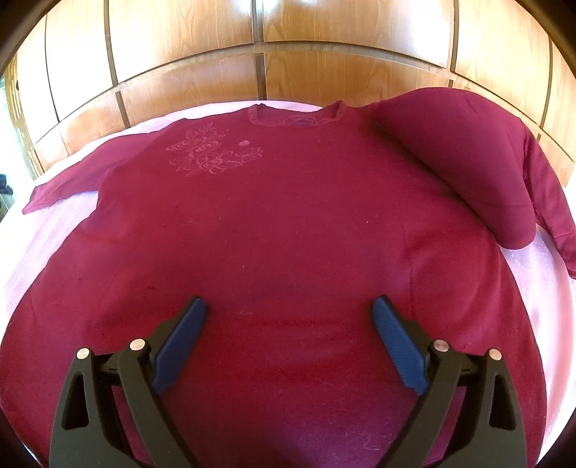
true distance the surface at (210, 239) to the surface at (404, 165) ... 16.2 centimeters
true distance the surface at (418, 260) to the surface at (237, 359) ... 11.0 centimeters
true distance the surface at (125, 113) to the surface at (319, 296) ... 65.1 centimeters
the surface at (319, 296) vs the surface at (125, 113) nearer camera ... The surface at (319, 296)
the surface at (404, 165) camera distance ... 16.2 centimeters
estimated depth of the surface at (210, 239) ... 13.3 centimeters
the surface at (237, 359) distance to camera ... 8.9 centimeters
the surface at (199, 264) depth from viewpoint ... 12.4 centimeters
